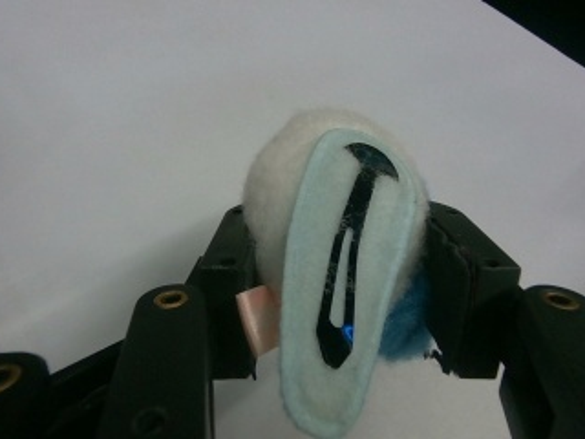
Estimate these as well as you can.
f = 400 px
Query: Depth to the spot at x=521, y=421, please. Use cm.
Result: 6.4
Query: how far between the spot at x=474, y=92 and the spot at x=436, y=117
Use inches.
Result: 2.3
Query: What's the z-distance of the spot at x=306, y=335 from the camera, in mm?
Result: 73
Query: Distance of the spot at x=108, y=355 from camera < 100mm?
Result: Yes.
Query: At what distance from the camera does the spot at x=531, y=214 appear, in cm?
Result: 23.0
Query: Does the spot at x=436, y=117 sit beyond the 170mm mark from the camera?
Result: Yes.
